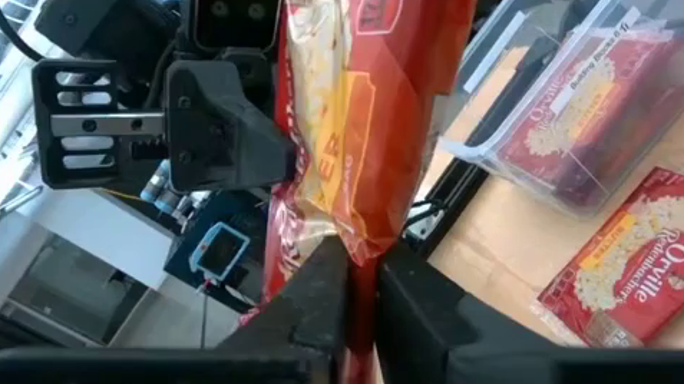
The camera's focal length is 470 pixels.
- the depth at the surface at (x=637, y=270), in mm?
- 387 mm
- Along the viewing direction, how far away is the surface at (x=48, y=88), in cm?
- 18.6 cm
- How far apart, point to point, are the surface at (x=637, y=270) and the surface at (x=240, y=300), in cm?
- 261.9 cm
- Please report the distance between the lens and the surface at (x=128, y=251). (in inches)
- 181.4 in
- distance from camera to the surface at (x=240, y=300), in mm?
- 2790 mm
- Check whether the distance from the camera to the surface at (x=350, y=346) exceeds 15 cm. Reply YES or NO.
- NO
